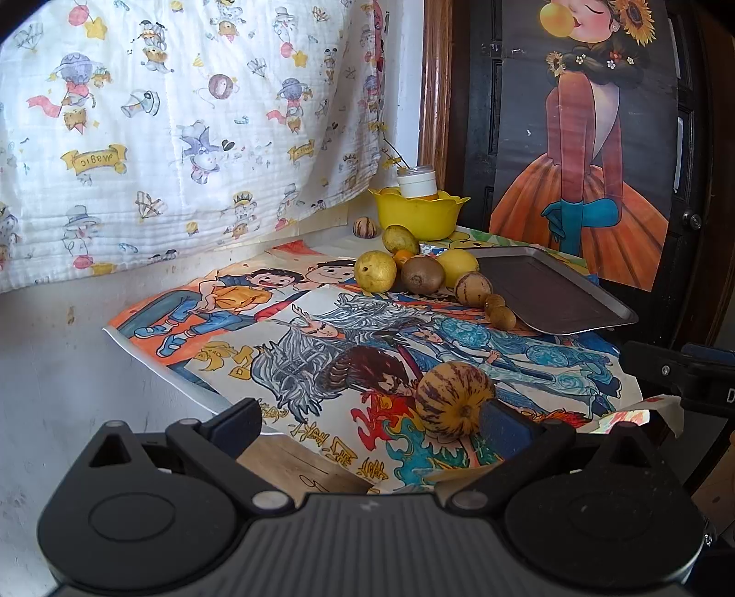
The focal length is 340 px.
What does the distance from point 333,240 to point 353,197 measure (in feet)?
0.319

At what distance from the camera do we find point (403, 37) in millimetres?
670

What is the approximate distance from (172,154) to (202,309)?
0.178 m

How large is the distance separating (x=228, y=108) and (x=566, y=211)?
0.944 meters

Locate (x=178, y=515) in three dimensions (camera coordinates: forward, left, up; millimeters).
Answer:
(48, 36, -37)

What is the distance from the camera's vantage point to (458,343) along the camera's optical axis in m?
0.325

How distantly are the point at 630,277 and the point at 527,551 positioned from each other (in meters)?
1.150

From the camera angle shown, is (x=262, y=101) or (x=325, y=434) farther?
(x=262, y=101)

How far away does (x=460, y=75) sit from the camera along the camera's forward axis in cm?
77.8

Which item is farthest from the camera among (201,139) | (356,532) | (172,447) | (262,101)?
(262,101)

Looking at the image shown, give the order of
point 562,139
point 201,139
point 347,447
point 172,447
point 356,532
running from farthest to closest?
point 562,139 → point 201,139 → point 347,447 → point 172,447 → point 356,532

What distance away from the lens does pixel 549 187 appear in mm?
868

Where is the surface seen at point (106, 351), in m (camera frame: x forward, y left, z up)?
(0.310, 0.310, -0.038)

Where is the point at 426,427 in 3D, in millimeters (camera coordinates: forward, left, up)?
(219, -38, -73)

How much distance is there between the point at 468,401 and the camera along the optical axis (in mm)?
197

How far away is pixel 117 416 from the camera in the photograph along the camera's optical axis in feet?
1.097

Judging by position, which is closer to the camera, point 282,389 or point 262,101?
point 282,389

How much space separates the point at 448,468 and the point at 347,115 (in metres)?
0.631

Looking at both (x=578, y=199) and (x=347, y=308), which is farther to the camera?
(x=578, y=199)

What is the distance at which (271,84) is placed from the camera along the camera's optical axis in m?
0.359

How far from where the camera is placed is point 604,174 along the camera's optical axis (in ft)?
2.521

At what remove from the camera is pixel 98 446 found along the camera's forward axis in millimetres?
65

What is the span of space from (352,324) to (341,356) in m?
0.070
